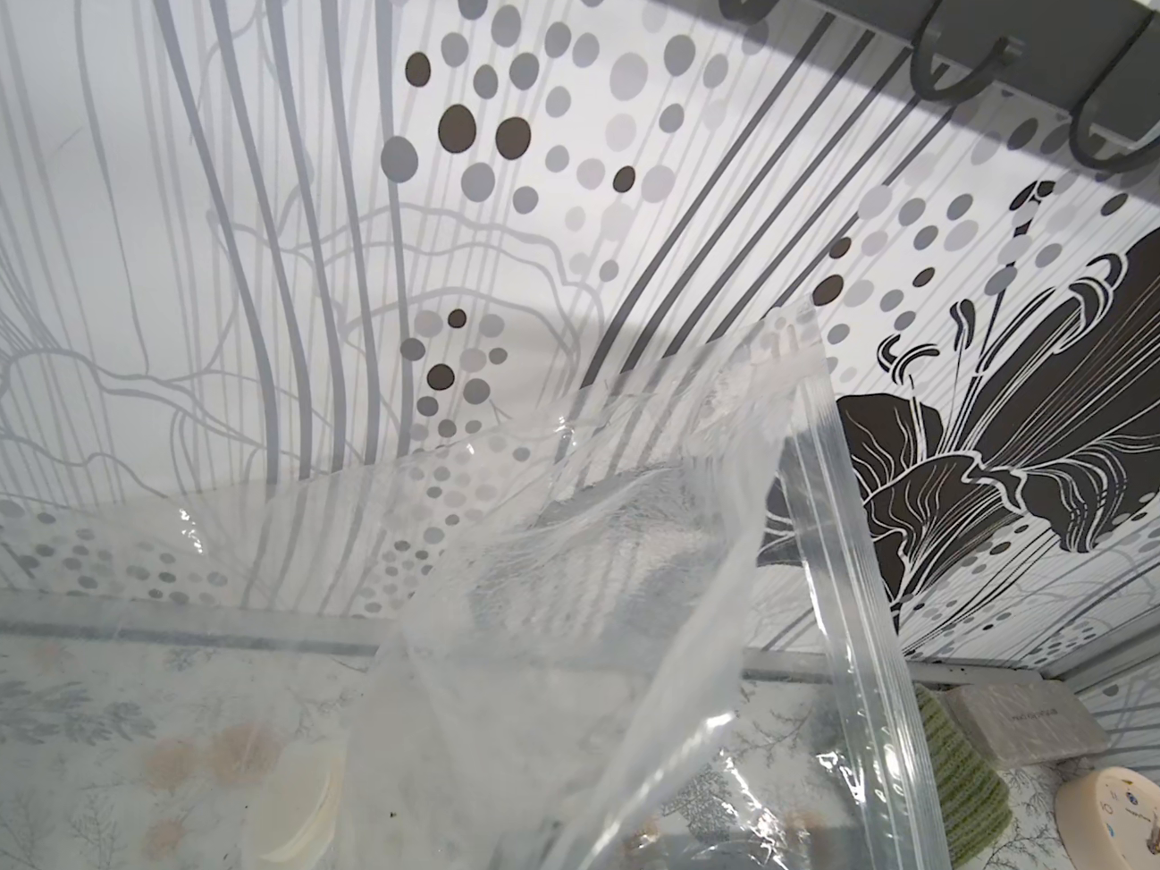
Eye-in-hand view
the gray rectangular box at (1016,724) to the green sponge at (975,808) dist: 139 mm
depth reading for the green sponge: 454 mm
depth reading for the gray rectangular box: 543 mm
